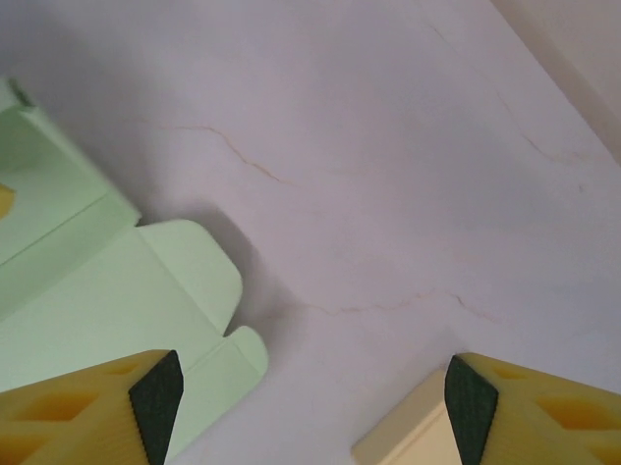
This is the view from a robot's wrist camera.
measured depth of the spot at pixel 512,152 - 36.7 cm
the spot at pixel 48,434 distance from the spot at pixel 441,447 - 29.7 cm
the spot at pixel 285,38 depth - 32.5 cm
depth separation the spot at pixel 48,434 to the spot at pixel 581,251 - 31.9 cm
camera depth of the spot at pixel 589,367 - 37.0 cm
